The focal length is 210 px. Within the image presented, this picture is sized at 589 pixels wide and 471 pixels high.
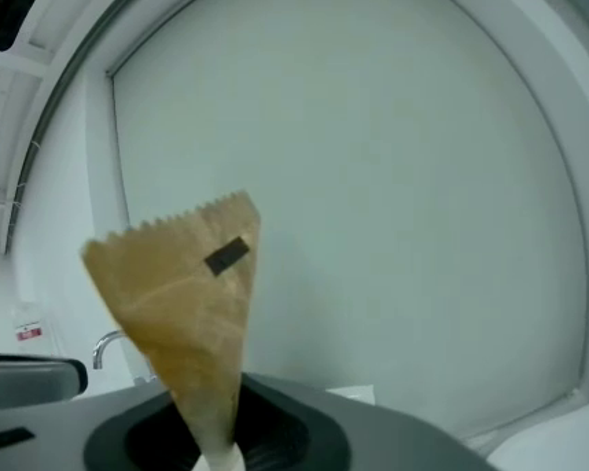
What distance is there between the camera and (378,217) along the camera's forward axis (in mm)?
498

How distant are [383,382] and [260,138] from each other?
73.0 centimetres

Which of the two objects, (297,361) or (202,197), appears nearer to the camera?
(297,361)

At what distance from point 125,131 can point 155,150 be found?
1.021ft

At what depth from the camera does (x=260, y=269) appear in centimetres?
55.2

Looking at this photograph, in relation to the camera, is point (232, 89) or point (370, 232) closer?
point (370, 232)

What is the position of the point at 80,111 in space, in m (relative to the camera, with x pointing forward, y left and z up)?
(0.645, 1.004, 0.710)

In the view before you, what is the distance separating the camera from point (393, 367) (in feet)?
1.510

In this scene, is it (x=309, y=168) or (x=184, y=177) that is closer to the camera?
(x=309, y=168)

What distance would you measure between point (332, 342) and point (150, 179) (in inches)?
33.21

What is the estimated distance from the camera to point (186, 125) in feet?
2.119

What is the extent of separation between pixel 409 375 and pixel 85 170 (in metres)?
1.320

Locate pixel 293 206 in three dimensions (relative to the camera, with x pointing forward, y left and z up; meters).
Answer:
(0.544, 0.002, 0.074)

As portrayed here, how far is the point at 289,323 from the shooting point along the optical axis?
1.726 ft

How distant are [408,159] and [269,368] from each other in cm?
65.3

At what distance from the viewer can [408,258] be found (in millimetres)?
478

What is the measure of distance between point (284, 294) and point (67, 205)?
3.598 feet

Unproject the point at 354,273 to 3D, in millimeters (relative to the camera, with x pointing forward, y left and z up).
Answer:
(501, -145, -88)

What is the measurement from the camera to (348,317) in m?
0.495

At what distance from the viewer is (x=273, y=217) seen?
0.554 m

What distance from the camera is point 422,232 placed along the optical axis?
475 mm
